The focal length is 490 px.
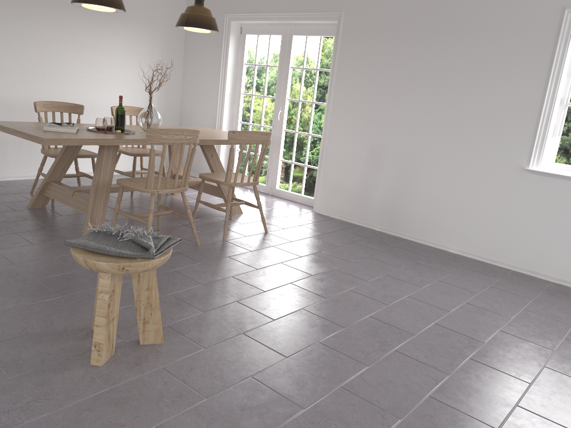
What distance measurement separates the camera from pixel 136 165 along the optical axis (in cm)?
644

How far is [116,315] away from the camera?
86.4 inches

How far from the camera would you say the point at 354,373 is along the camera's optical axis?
2.30m

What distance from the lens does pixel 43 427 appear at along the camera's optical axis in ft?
5.66

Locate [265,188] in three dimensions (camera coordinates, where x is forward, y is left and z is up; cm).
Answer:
(616, 25, 32)

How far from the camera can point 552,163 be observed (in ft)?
13.4

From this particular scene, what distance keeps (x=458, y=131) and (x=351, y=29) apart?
152cm

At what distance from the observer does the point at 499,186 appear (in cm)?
418

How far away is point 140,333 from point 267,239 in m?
2.01

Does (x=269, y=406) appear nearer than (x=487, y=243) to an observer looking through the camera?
Yes

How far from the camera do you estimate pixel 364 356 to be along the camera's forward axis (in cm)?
246

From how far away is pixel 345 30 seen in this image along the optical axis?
496cm

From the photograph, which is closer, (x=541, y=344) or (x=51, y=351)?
(x=51, y=351)

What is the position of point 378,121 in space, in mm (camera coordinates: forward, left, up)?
(4837, -908, 903)

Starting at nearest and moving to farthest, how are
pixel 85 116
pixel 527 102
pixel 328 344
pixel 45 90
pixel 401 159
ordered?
pixel 328 344
pixel 527 102
pixel 401 159
pixel 45 90
pixel 85 116

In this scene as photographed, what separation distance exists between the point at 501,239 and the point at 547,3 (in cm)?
189

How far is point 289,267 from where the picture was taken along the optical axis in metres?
3.61

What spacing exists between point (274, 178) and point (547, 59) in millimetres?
3196

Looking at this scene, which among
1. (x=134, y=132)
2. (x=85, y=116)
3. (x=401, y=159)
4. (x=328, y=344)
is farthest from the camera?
(x=85, y=116)

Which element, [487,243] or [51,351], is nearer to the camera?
[51,351]

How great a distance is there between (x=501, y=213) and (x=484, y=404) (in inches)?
93.8

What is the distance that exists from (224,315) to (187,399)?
781 mm

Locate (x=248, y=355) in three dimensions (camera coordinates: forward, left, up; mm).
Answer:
(2344, 176, -673)
